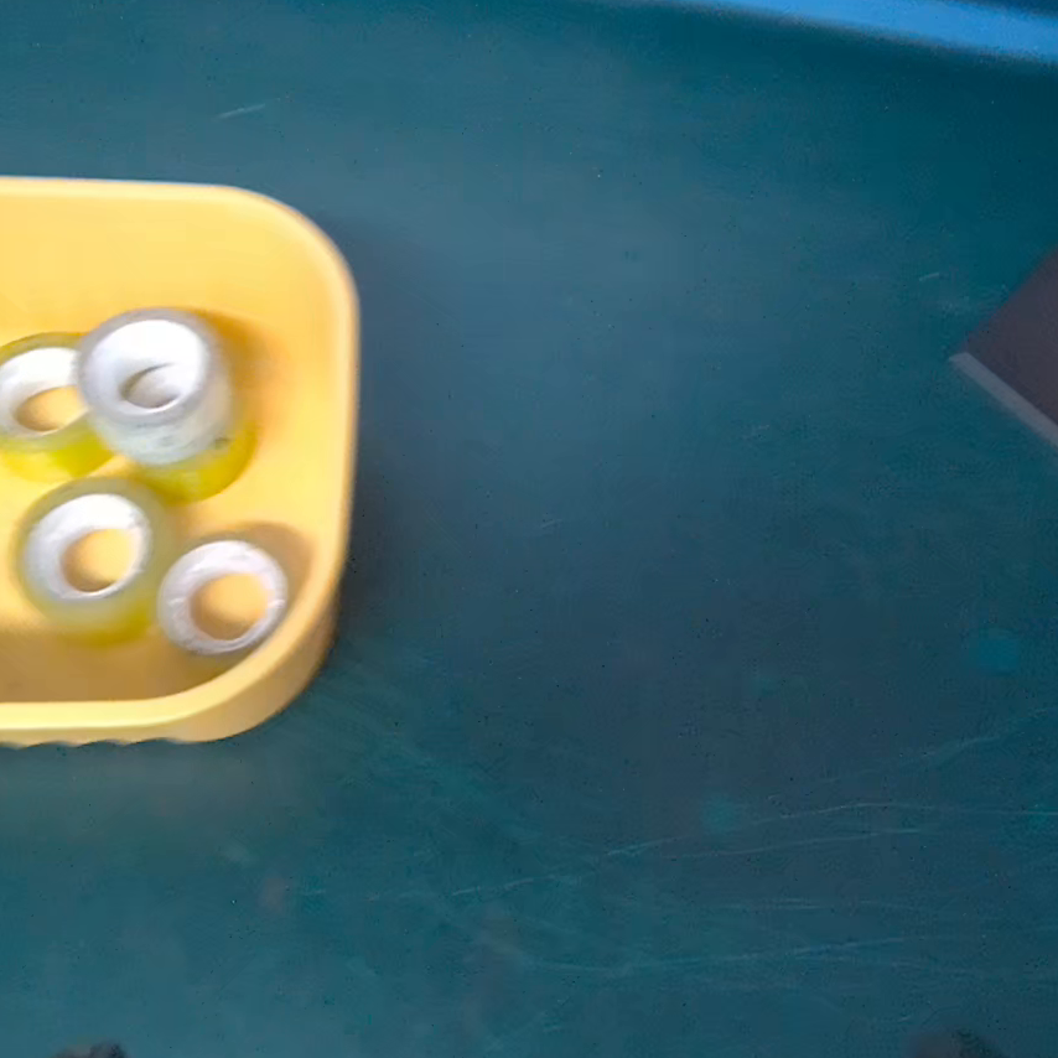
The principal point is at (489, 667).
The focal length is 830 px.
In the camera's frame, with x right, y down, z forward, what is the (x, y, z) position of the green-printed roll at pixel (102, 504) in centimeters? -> (-13.3, -4.4, 28.1)
